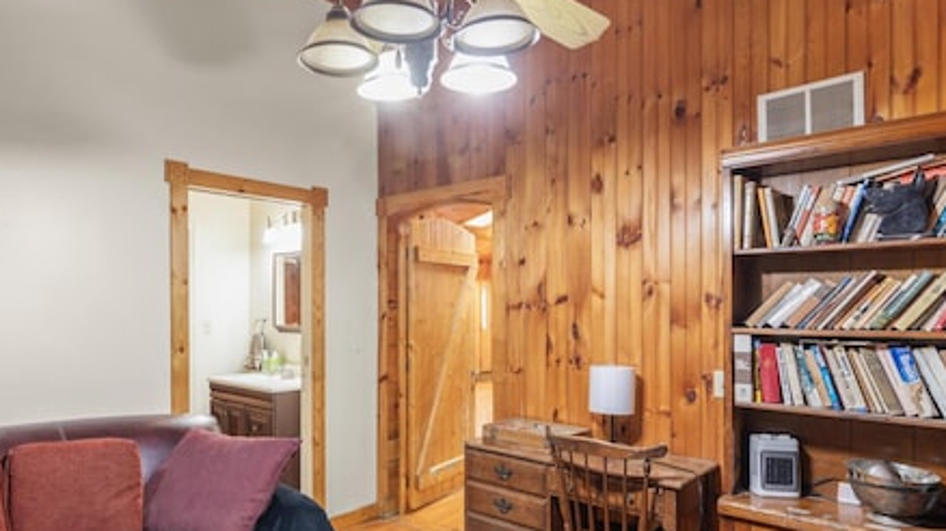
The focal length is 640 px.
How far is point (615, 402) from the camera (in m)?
2.857
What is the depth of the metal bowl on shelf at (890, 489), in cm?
211.9
